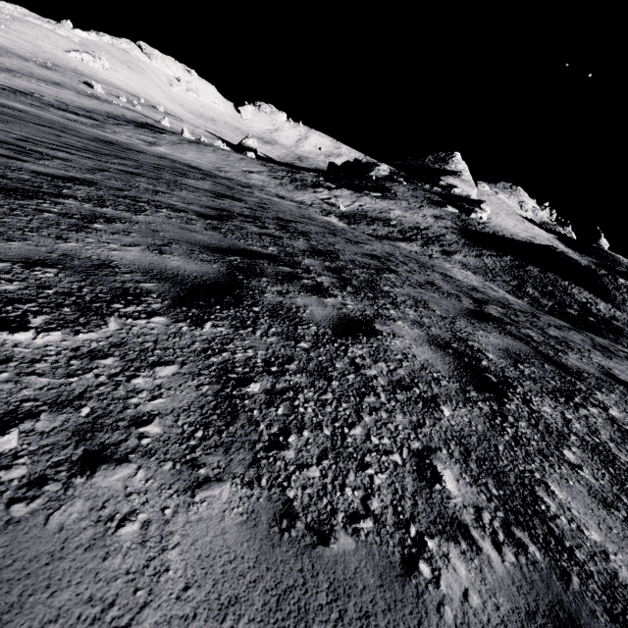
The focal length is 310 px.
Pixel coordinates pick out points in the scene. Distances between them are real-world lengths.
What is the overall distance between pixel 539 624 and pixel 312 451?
2.41 ft

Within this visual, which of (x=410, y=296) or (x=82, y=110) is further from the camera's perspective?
(x=82, y=110)

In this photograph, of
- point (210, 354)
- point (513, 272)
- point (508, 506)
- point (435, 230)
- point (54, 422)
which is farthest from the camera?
point (435, 230)

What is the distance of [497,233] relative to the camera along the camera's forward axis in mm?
39875

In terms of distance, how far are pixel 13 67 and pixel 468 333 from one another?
61770 mm

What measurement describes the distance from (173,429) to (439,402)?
1441 mm

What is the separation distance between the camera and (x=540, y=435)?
1.87m

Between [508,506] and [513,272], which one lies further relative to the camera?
[513,272]

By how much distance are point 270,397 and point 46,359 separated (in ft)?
2.69

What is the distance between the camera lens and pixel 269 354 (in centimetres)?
169

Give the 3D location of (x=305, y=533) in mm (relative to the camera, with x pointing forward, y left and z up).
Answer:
(836, 22, -584)

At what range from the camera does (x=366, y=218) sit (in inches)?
1083

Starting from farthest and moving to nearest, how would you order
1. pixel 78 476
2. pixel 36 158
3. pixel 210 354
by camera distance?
pixel 36 158
pixel 210 354
pixel 78 476

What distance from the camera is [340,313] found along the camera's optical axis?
2.84 meters

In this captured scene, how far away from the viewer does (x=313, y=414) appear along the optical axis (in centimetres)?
133

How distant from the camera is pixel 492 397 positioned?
2.16 metres

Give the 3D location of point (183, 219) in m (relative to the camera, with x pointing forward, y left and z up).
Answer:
(4.66, 1.94, 1.40)

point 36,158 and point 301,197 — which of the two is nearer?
point 36,158

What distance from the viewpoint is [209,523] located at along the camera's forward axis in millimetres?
774

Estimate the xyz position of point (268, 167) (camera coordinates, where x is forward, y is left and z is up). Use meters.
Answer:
(33.88, 4.92, 15.83)

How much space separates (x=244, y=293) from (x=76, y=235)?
4.44ft

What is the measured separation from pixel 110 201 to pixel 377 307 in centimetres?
366

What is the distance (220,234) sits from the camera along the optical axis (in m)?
4.57
